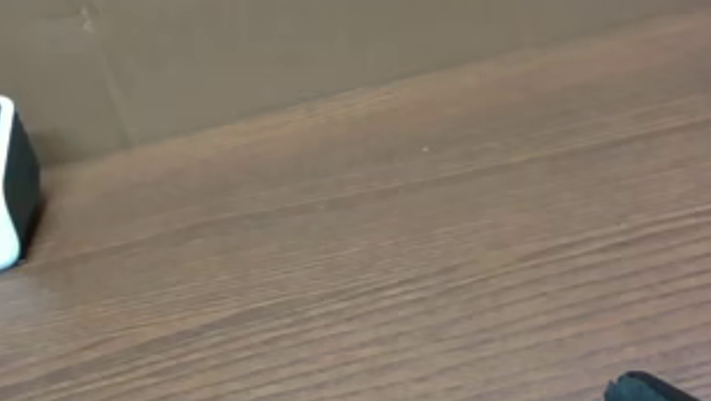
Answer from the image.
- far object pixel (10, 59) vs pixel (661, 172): pixel (10, 59)
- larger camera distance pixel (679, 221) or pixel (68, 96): pixel (68, 96)
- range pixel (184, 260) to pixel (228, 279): 1.6 in
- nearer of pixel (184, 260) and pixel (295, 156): pixel (184, 260)
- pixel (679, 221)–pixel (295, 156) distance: 10.1 in
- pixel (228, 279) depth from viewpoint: 17.5 in
